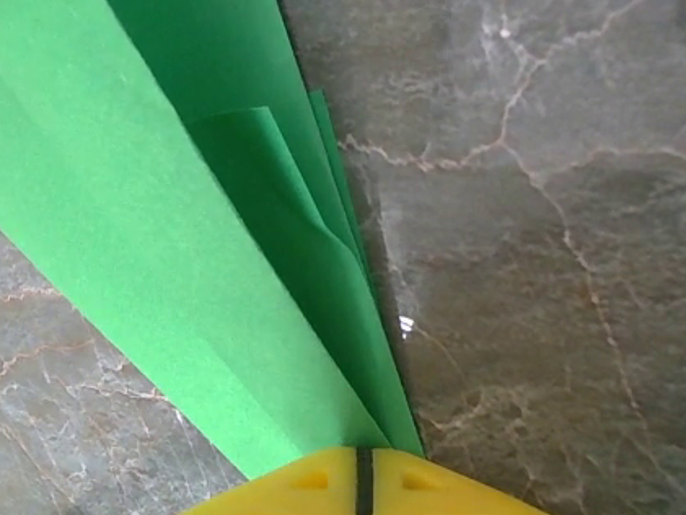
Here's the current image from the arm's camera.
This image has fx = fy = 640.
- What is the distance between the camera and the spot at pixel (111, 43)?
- I'd say 9.0 centimeters.
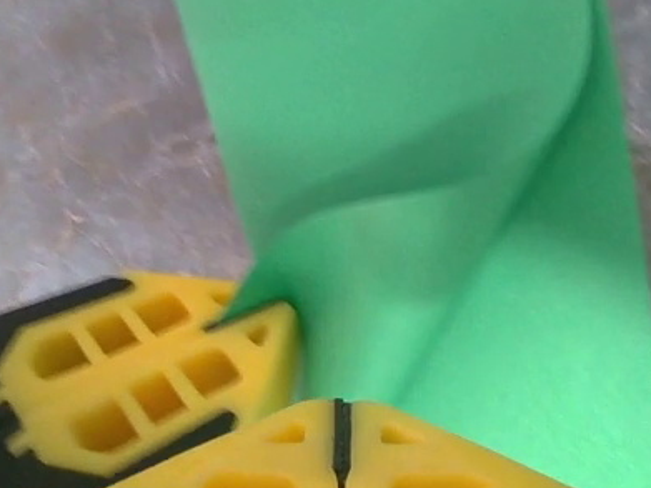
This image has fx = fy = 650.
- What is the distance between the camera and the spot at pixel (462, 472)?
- I'd say 7.3 centimeters.
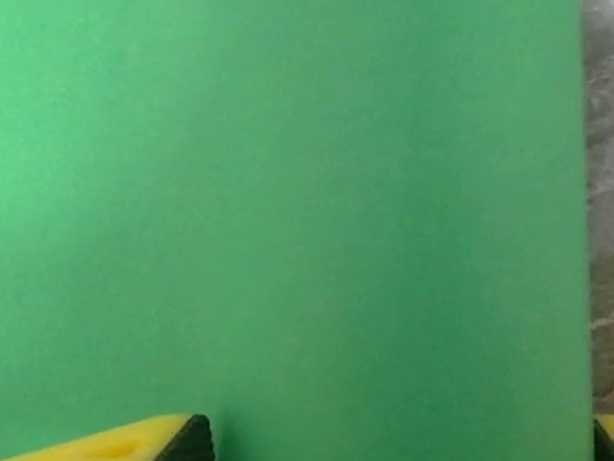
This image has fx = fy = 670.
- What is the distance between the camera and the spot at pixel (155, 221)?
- I'd say 9.7 centimeters.
